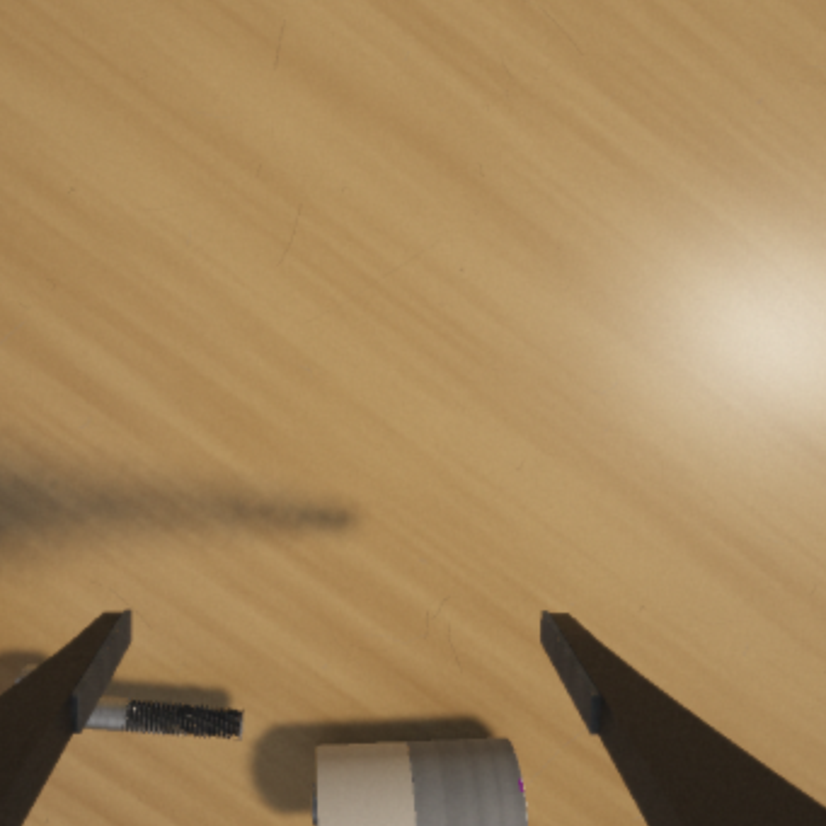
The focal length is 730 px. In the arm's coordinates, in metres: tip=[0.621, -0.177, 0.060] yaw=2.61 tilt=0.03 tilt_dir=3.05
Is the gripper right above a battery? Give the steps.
Battery: pixel (420, 802)
Where the gripper would land: (332, 531)
Gap right in the image ≈ 0.021 m
Gap up in the image ≈ -0.058 m
Image right, in the arm's axes = (cos(yaw), sin(yaw)) = (cos(2.61), sin(2.61)) = (-0.862, 0.507)
Image up, in the arm's axes = (-sin(yaw), cos(yaw)) = (-0.507, -0.862)
Move = gap right * image right + gap up * image up = 0.021 * (-0.862, 0.507) + (-0.058) * (-0.507, -0.862) = (0.011, 0.061) m
Goal = tip + move = (0.621, -0.177) + (0.011, 0.061) = (0.632, -0.116) m
Distance to move = sqrt(0.011^2 + 0.061^2) = 0.062 m
Lined up (within 0.02 m)? 0.062 >= 0.02, so no
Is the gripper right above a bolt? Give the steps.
Bolt: pixel (161, 718)
Where the gripper would land: (332, 531)
Gap right in the image ≈ -0.042 m
Gap up in the image ≈ -0.043 m
Image right, in the arm's axes = (cos(yaw), sin(yaw)) = (cos(2.61), sin(2.61)) = (-0.862, 0.507)
Image up, in the arm's axes = (-sin(yaw), cos(yaw)) = (-0.507, -0.862)
Move = gap right * image right + gap up * image up = -0.042 * (-0.862, 0.507) + (-0.043) * (-0.507, -0.862) = (0.058, 0.016) m
Goal = tip + move = (0.621, -0.177) + (0.058, 0.016) = (0.679, -0.161) m
Distance to move = sqrt(0.058^2 + 0.016^2) = 0.060 m
Lined up (within 0.02 m)? 0.060 >= 0.02, so no
